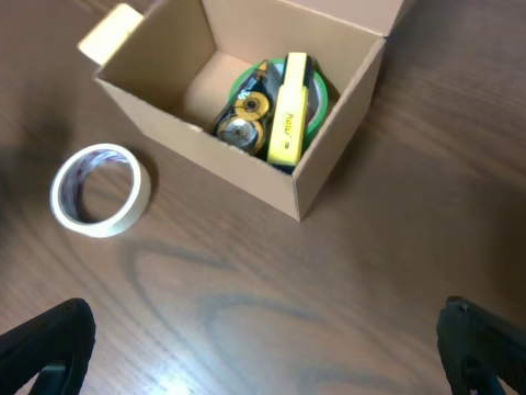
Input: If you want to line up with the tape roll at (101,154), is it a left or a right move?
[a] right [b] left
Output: b
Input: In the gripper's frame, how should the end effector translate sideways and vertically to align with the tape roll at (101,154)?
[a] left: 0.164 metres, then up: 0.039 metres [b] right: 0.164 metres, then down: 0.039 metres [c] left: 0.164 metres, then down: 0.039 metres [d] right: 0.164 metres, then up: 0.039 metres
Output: c
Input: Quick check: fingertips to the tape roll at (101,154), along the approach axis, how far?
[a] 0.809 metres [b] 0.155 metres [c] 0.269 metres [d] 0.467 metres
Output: c
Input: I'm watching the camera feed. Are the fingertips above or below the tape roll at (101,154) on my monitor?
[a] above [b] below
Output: b
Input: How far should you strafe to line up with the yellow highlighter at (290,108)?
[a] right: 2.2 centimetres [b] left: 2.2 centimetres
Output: a
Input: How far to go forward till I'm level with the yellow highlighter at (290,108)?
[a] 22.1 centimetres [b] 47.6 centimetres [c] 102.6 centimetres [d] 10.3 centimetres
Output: a
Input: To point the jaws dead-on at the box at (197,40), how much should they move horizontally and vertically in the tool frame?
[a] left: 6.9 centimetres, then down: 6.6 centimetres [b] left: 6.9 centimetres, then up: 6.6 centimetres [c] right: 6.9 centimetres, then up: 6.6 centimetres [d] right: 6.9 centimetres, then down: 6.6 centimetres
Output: b
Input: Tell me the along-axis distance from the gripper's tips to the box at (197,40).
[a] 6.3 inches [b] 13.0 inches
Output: b
